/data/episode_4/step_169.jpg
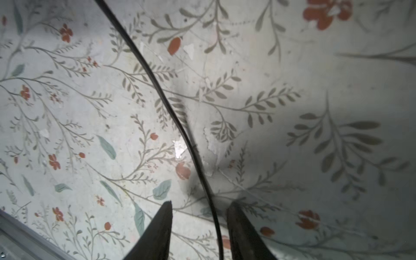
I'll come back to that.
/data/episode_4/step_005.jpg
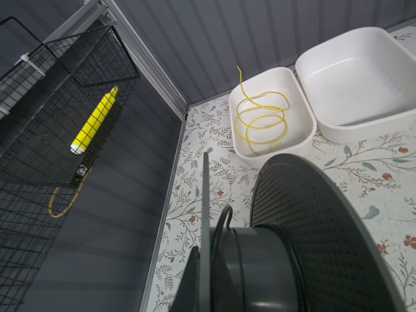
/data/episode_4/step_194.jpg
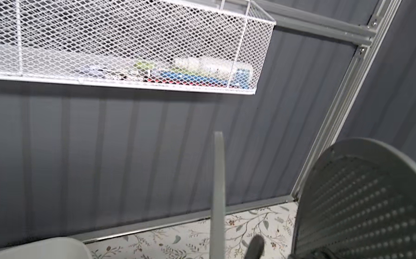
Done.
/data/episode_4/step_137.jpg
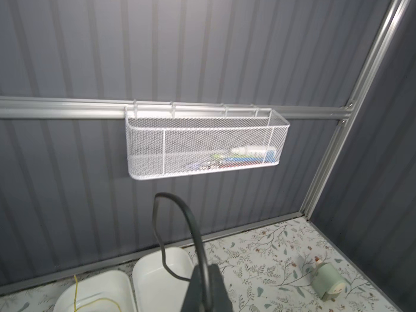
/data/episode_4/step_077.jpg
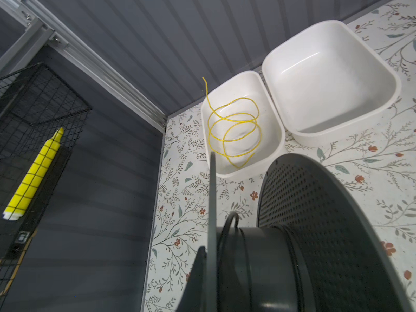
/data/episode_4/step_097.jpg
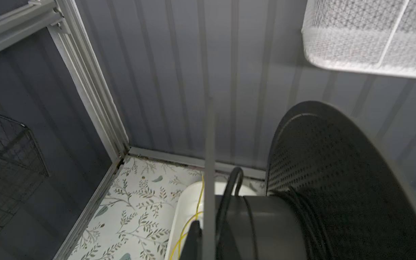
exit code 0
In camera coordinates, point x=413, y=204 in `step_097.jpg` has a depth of 7.4 cm.
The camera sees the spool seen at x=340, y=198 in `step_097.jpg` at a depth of 10.8 cm.
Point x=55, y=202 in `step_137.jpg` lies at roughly 49.5 cm from the camera.
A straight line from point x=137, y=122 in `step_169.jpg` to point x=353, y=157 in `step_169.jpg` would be 13.3 cm long.
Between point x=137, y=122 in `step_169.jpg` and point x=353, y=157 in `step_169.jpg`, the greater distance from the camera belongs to point x=137, y=122 in `step_169.jpg`.
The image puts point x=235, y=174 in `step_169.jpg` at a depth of 9.5 cm.
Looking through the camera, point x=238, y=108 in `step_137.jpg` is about 54.5 cm away.
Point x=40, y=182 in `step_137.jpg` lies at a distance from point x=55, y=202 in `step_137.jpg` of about 6.5 cm.
